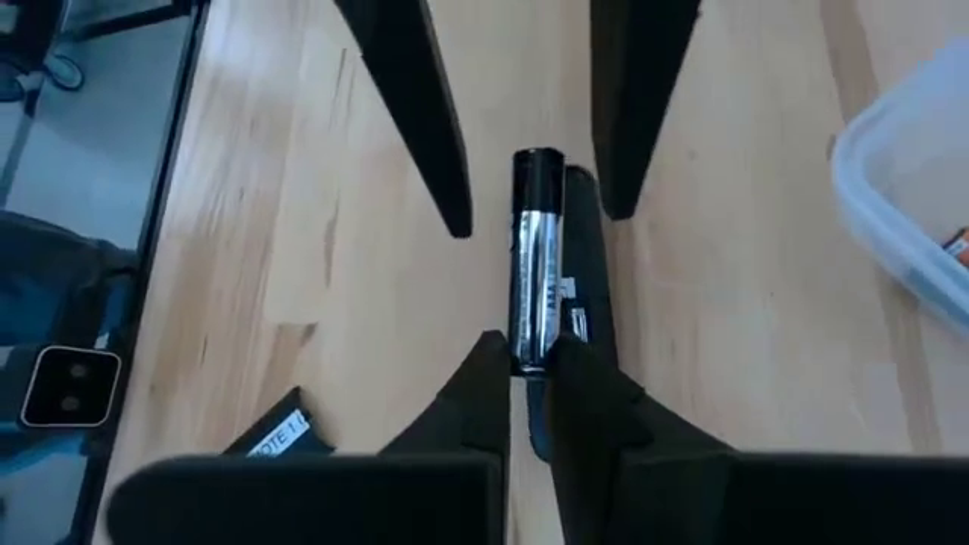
Give me the fingertip distance to the battery at (529,327). Measure in mm. Reply in plain English.
About 17 millimetres.

